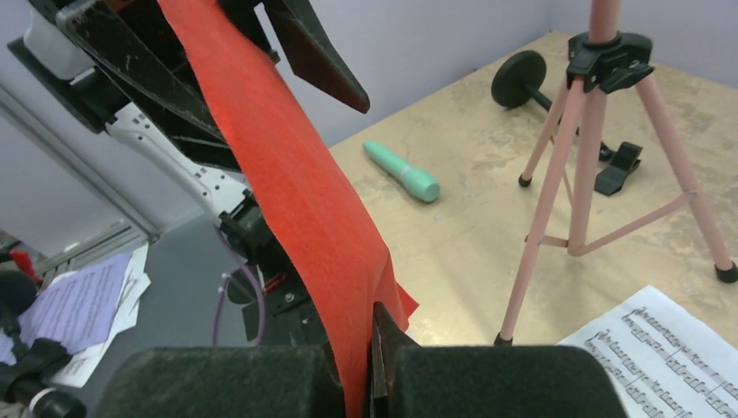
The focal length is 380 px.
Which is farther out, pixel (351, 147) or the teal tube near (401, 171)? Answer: pixel (351, 147)
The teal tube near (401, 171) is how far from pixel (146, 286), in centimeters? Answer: 53.1 centimeters
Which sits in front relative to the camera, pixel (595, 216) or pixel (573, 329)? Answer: pixel (573, 329)
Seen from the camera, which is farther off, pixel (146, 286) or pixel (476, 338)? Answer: pixel (146, 286)
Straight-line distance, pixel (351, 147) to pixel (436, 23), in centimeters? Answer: 32.0 centimeters
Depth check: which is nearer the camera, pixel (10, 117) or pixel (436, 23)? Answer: pixel (10, 117)
